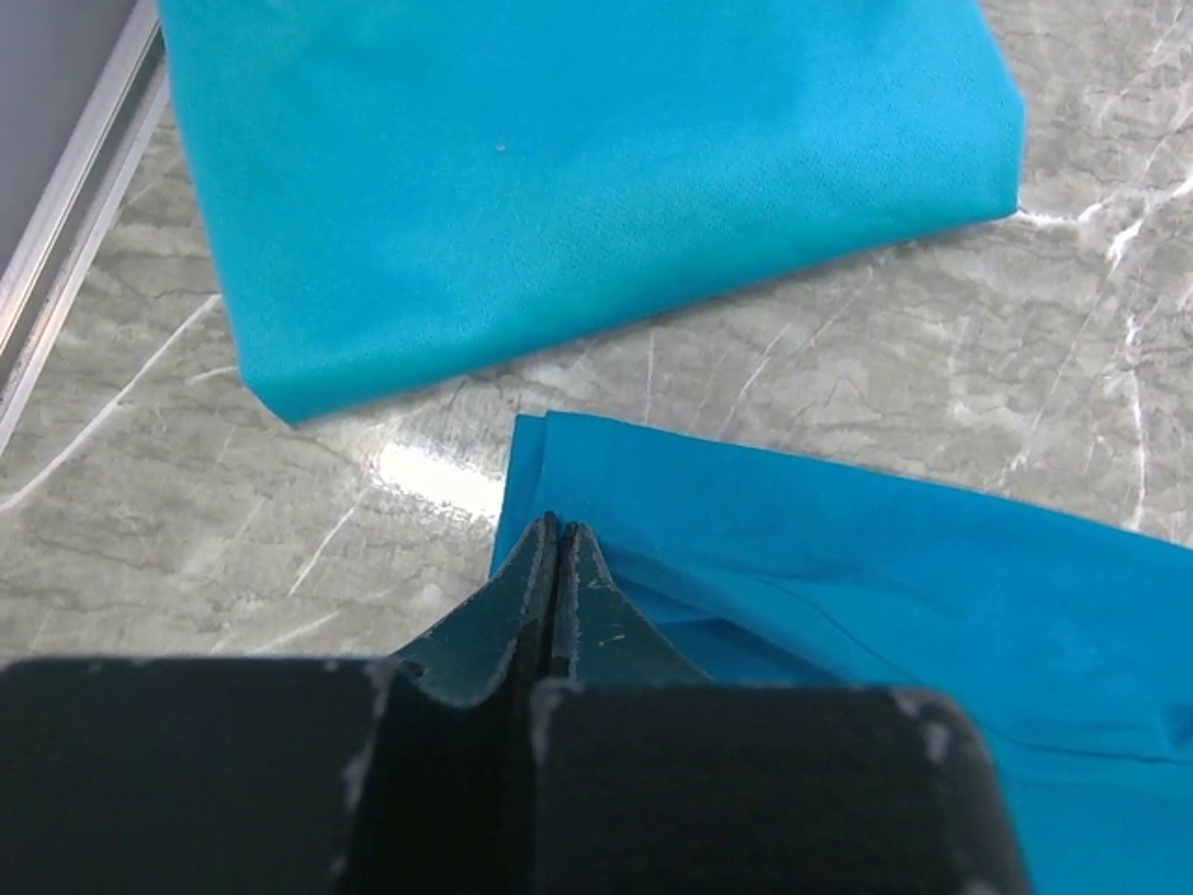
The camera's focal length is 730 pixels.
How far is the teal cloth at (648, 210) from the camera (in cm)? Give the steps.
Physical span: about 24.8 cm
Opposite edges: (202, 210), (1013, 210)
Span in the image = 1013 - 202 = 811 px
Distance = focal length * physical span / span in the image = 730 * 24.8 / 811 = 22.3 cm
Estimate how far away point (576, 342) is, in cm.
23.3
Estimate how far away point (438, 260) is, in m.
0.203
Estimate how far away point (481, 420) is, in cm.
22.6
